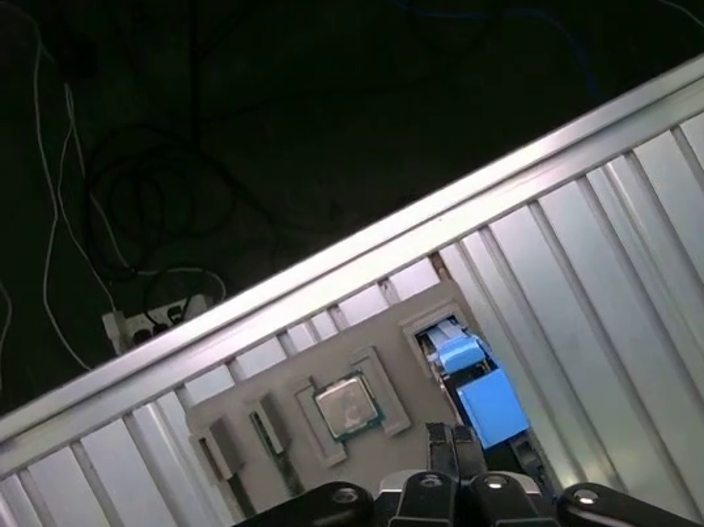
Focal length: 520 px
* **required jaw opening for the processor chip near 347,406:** 3.5 centimetres
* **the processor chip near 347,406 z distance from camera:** 34.1 centimetres
